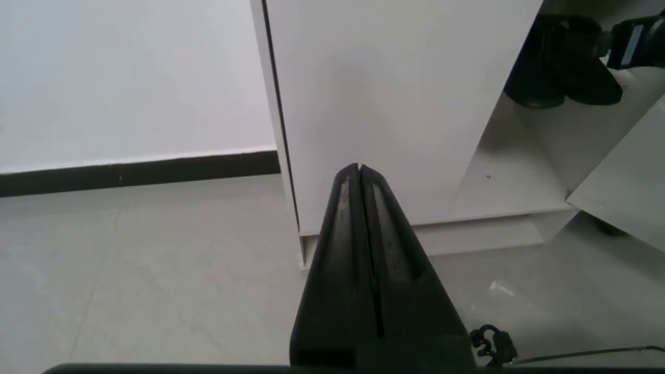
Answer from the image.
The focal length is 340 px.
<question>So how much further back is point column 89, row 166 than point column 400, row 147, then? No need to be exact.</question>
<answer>About 10 in</answer>
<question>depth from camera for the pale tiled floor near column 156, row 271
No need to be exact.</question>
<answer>About 22 in</answer>
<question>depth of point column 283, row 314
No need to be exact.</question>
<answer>About 21 in</answer>
